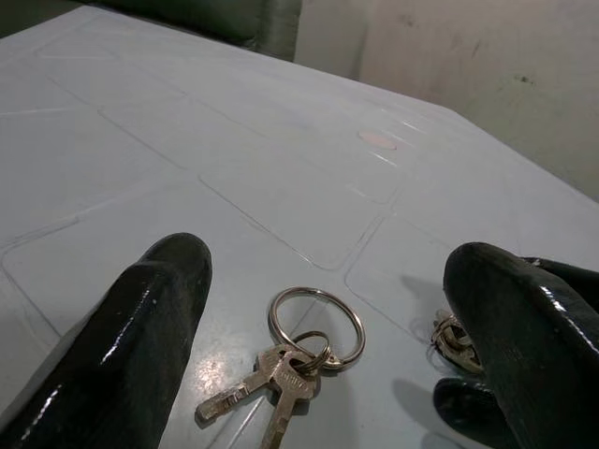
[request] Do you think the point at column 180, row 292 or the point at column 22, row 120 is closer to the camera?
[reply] the point at column 180, row 292
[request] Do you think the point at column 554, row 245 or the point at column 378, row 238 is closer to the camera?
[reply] the point at column 378, row 238
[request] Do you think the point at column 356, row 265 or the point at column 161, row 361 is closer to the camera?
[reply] the point at column 161, row 361
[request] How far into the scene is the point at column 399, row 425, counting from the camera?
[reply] 13.3 centimetres
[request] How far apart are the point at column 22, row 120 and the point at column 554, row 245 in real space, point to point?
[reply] 42.5 centimetres
